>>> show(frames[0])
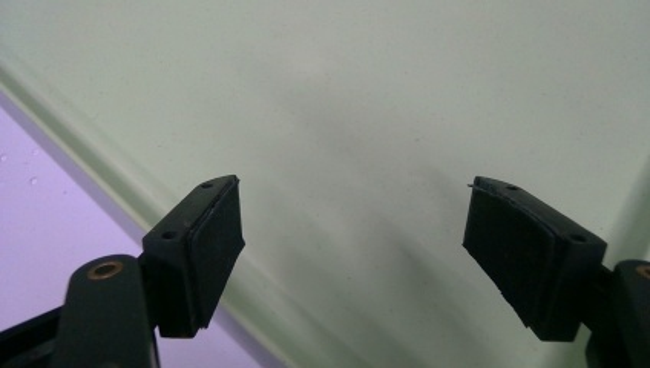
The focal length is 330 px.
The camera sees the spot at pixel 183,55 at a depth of 0.17 meters.
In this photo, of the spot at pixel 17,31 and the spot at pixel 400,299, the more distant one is the spot at pixel 17,31.
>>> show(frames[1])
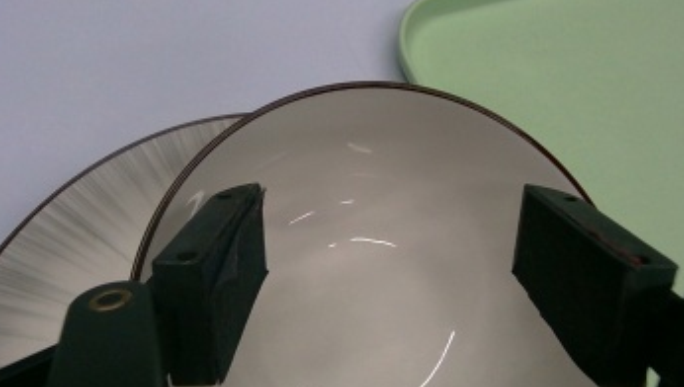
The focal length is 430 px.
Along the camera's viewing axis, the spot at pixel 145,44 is 0.19 meters out.
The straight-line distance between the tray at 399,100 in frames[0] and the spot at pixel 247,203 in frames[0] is 0.08 meters.
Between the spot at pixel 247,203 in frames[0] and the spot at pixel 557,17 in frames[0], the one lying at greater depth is the spot at pixel 557,17 in frames[0].
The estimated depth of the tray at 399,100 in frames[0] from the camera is 0.15 meters.
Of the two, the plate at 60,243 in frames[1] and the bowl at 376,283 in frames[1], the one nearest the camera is the plate.
